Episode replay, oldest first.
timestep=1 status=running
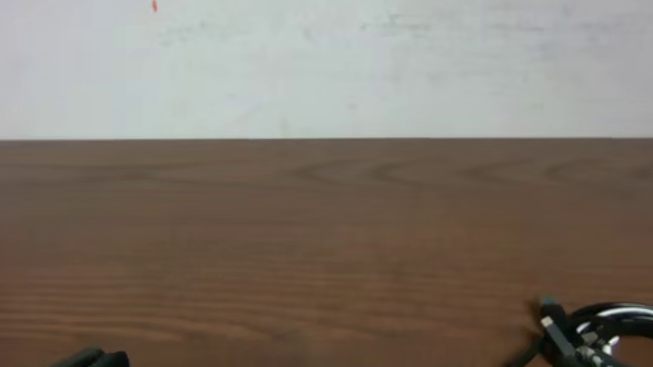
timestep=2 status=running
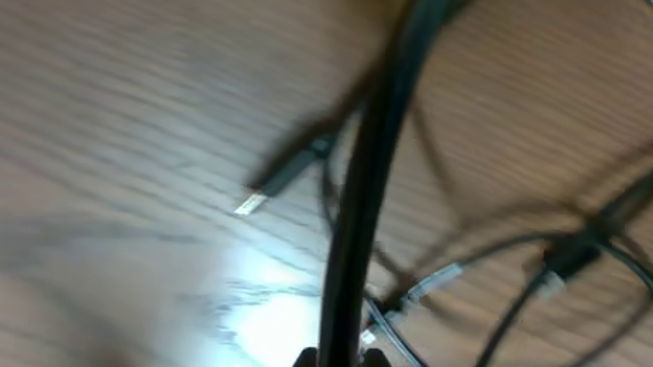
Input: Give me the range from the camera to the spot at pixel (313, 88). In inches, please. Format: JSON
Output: {"answer_in": 7.2}
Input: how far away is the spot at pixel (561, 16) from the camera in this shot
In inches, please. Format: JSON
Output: {"answer_in": 6.9}
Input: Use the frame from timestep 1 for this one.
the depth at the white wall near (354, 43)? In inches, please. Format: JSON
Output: {"answer_in": 21.8}
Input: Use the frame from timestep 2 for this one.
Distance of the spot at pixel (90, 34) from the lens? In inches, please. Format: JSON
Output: {"answer_in": 6.9}
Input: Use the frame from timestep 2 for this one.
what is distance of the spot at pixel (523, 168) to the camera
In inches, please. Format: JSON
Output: {"answer_in": 7.6}
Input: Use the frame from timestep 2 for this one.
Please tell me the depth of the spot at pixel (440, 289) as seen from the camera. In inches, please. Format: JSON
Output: {"answer_in": 8.3}
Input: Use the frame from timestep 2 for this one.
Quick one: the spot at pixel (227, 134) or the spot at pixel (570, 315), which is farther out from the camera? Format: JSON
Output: {"answer": "spot at pixel (570, 315)"}
